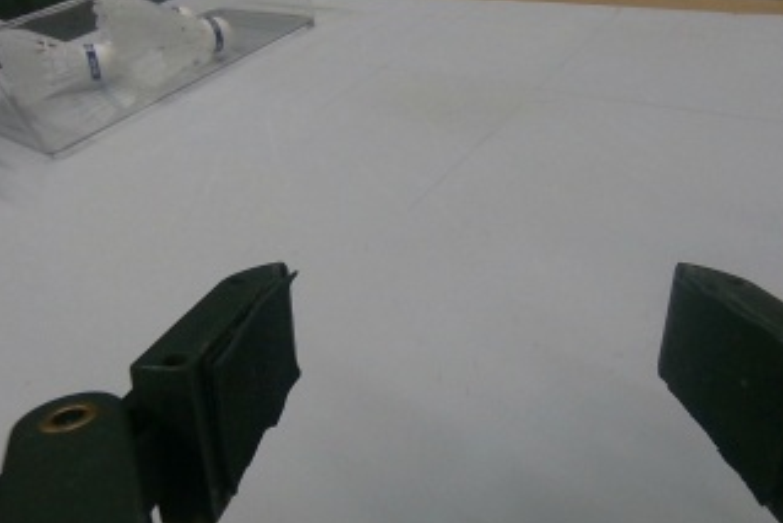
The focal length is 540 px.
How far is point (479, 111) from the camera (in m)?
0.307
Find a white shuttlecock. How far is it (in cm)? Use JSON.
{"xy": [47, 67], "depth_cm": 32.7}
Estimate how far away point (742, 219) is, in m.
0.210
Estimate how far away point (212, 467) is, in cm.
7.1
